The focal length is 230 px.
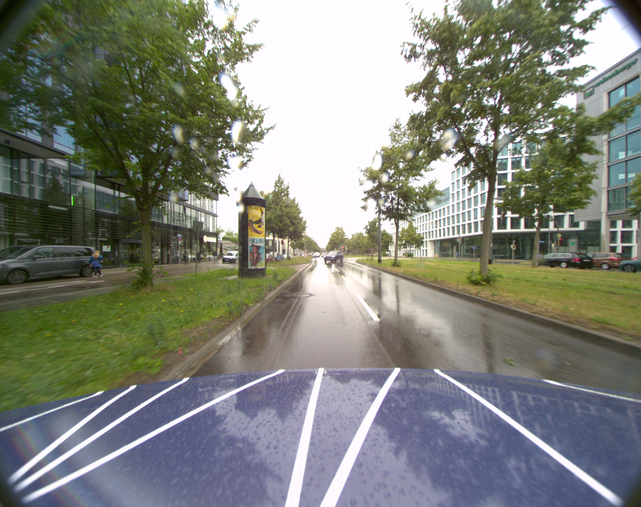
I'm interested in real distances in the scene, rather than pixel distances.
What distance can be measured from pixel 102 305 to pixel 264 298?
4.38 meters

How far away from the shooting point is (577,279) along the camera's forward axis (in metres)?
11.2

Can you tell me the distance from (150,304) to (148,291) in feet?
5.25

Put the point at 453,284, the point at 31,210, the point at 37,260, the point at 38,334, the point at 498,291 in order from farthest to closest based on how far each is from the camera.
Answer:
1. the point at 31,210
2. the point at 37,260
3. the point at 453,284
4. the point at 498,291
5. the point at 38,334

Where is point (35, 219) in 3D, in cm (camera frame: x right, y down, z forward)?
(-1873, -240, 1474)

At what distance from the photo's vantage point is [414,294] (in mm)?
8341

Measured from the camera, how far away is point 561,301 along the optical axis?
640 centimetres

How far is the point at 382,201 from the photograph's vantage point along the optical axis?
16.5m

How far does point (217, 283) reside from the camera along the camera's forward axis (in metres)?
10.5

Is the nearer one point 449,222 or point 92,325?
point 92,325

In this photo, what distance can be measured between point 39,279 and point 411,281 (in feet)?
61.3

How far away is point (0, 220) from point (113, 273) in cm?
614

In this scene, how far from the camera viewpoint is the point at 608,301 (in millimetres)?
6315

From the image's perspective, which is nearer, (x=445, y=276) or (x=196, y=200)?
(x=196, y=200)

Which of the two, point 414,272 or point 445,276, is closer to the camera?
point 445,276

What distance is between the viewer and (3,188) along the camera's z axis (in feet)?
45.1

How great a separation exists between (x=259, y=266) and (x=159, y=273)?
15.7ft

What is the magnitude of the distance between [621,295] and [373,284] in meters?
7.91

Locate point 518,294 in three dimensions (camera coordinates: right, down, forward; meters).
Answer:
(6.56, 1.29, 7.50)

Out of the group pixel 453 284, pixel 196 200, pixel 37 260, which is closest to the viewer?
pixel 453 284

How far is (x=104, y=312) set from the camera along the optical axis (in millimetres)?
5893

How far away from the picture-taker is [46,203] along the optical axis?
1553cm

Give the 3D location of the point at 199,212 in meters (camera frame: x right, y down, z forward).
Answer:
(-19.11, -6.82, 35.27)
